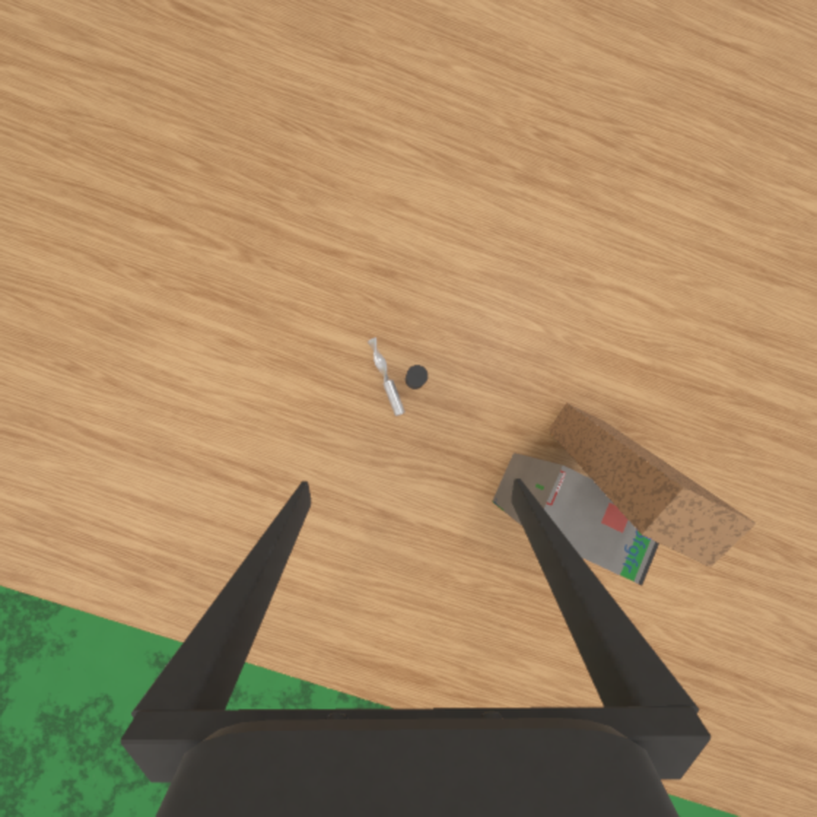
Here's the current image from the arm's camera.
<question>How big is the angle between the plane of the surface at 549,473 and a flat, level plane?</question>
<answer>90 degrees.</answer>
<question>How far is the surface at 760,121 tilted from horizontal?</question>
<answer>0 degrees.</answer>
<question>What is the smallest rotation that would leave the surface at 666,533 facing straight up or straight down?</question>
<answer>22 degrees.</answer>
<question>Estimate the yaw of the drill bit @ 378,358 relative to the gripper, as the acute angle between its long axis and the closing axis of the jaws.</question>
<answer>70 degrees.</answer>
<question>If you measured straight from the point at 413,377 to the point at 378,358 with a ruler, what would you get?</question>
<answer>5 cm.</answer>
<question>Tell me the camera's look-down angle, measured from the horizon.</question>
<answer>86 degrees.</answer>
